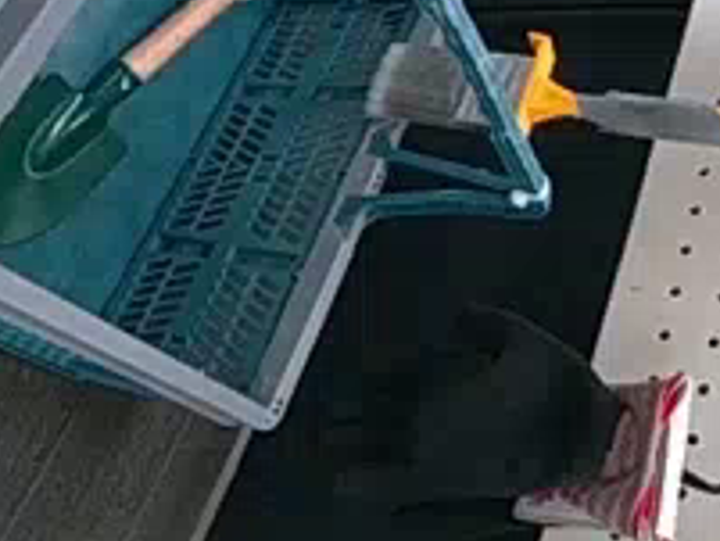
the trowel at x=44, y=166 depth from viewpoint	17.6 inches
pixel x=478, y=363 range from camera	16.3 inches
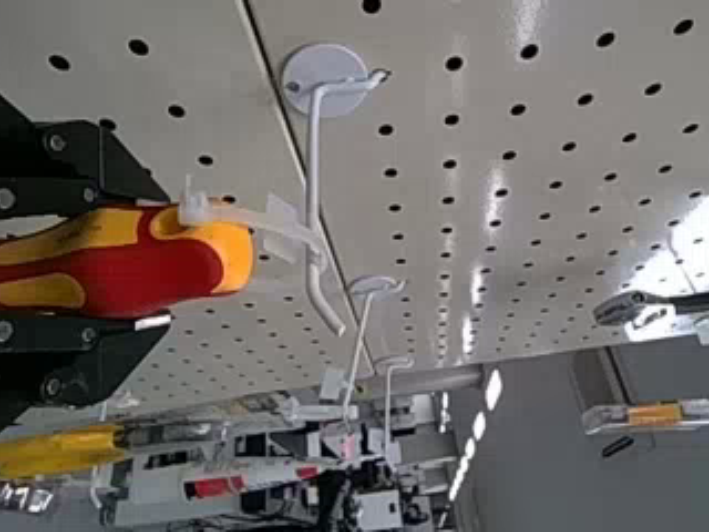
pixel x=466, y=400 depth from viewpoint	215.3 inches
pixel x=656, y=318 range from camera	12.1 inches
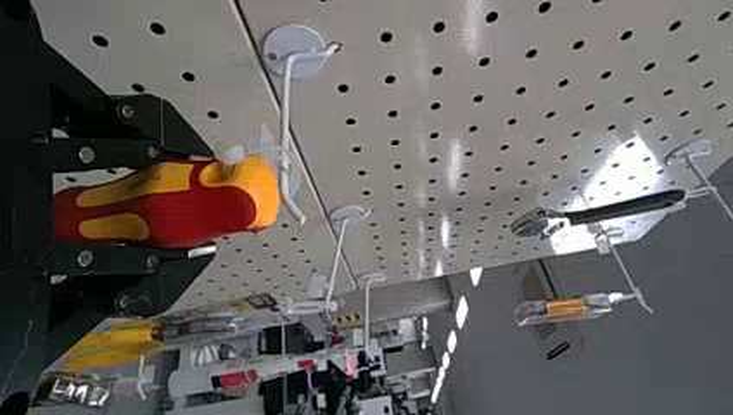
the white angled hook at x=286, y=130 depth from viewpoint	7.0 inches
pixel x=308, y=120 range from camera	9.7 inches
